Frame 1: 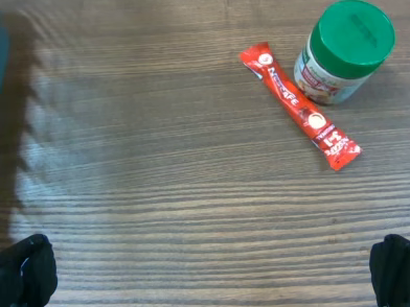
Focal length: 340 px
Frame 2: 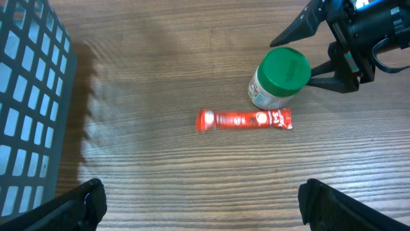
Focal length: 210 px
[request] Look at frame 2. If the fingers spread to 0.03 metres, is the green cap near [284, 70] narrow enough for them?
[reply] No.
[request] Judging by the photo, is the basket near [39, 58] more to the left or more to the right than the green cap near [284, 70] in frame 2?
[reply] left
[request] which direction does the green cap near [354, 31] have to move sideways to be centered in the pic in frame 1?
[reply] left
